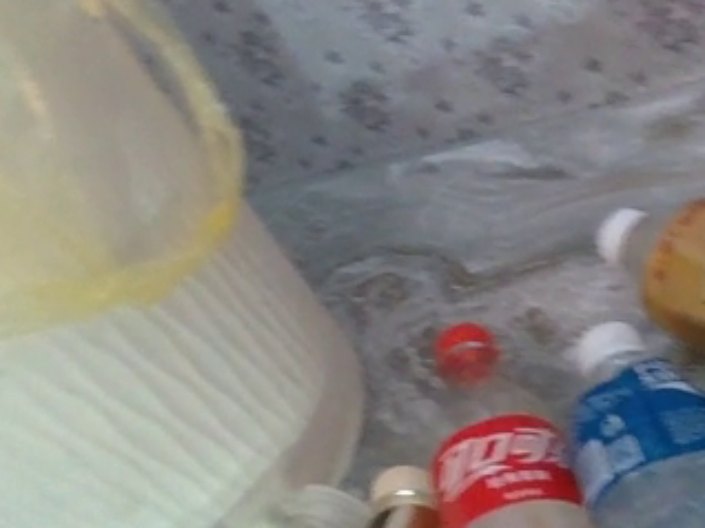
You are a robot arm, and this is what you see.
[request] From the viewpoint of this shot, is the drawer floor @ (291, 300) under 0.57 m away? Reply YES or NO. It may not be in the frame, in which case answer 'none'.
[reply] none
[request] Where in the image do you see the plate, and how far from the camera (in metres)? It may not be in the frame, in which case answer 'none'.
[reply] none
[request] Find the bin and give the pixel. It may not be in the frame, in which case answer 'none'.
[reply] (12, 378)
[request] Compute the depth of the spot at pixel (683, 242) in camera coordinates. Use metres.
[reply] Looks like 0.362 m.
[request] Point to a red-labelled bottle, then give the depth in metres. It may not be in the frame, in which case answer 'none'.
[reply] (508, 500), 0.327 m
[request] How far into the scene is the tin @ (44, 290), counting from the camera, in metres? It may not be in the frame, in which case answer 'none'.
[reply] none
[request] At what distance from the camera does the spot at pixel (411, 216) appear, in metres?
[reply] That's 0.599 m.
